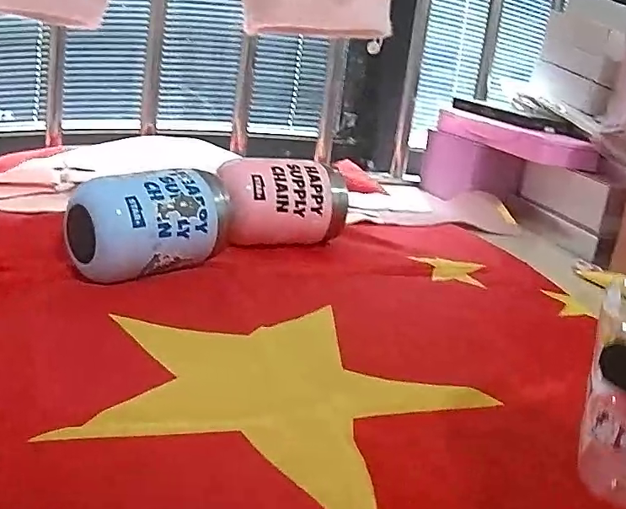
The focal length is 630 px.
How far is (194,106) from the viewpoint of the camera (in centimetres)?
89.8

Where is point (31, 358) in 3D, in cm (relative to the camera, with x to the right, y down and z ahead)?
(-16.3, 5.6, 33.5)

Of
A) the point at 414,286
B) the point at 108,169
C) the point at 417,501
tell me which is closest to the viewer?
the point at 417,501

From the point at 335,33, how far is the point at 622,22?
0.445 meters

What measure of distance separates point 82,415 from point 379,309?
0.819 ft

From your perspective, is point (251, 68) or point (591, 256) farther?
point (251, 68)

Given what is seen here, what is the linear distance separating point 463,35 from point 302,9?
0.382m

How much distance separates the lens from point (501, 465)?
0.294m

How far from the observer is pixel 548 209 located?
2.761ft

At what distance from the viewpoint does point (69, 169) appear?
2.179ft

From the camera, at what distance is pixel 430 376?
0.380 meters

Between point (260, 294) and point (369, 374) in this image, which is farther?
point (260, 294)

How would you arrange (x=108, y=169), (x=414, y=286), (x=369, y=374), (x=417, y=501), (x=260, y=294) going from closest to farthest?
1. (x=417, y=501)
2. (x=369, y=374)
3. (x=260, y=294)
4. (x=414, y=286)
5. (x=108, y=169)

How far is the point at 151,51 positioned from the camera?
810 millimetres

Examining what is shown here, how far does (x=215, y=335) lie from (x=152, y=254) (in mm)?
93

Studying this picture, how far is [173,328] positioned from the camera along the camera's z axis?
39.6 cm

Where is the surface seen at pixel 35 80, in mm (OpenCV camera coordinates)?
(-395, -270, 838)

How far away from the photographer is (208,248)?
1.603 ft

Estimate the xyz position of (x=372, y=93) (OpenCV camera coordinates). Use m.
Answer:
(0.098, -0.264, 1.004)

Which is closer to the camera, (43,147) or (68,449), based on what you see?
(68,449)

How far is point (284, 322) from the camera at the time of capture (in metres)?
0.425

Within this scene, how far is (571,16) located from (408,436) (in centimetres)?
86.3

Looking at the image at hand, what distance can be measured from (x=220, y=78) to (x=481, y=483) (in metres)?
0.752
